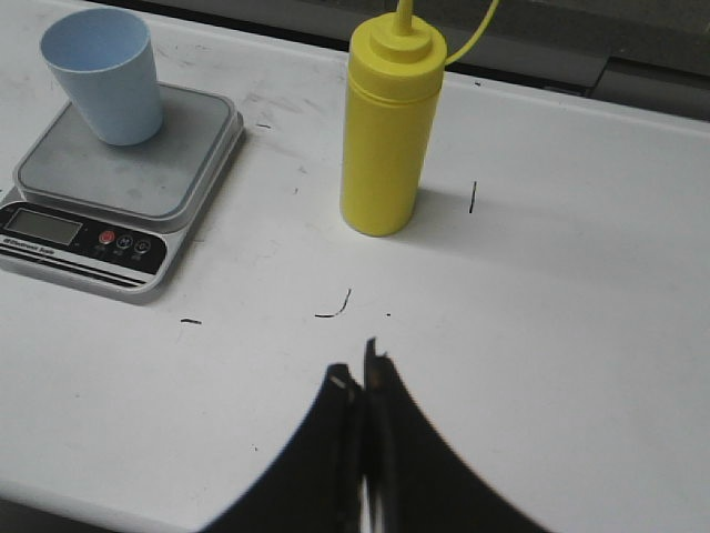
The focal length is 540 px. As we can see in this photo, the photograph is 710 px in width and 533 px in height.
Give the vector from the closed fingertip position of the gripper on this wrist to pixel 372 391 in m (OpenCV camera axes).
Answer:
(0.001, -0.008, -0.020)

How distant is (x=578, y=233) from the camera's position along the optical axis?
0.479 metres

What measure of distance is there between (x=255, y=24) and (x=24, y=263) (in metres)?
0.358

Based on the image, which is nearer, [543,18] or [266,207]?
[266,207]

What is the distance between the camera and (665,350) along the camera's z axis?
0.419 meters

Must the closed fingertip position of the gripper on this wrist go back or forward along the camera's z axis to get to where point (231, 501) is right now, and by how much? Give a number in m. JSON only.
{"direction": "forward", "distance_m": 0.228}

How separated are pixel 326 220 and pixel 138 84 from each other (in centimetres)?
17.8

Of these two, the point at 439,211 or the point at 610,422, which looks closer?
the point at 610,422

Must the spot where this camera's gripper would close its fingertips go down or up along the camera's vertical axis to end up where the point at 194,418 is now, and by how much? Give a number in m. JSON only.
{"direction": "down", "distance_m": 0.079}

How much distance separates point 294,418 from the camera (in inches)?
14.77

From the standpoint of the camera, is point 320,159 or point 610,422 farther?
point 320,159

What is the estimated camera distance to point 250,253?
44.7 centimetres

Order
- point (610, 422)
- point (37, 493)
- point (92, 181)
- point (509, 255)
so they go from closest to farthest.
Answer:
point (37, 493) → point (610, 422) → point (92, 181) → point (509, 255)

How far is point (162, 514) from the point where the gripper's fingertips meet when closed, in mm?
281

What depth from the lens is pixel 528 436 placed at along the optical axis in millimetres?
376

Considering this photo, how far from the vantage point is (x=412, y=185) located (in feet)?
1.396

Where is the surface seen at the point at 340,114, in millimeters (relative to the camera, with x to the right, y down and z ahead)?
(-12, -138, 545)

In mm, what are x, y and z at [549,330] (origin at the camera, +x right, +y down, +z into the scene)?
(153, 59, 423)

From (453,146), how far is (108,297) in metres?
0.335

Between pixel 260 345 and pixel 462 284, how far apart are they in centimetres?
16.7

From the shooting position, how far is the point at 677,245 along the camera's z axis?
0.478 metres

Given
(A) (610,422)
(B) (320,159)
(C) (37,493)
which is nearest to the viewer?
(C) (37,493)

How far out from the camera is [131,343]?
39.8 cm

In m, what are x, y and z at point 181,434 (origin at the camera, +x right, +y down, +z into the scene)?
(-0.113, 0.120, 0.365)

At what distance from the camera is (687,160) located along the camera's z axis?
21.13 inches

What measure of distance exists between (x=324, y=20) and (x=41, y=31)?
11.95 inches

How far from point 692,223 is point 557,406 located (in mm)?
233
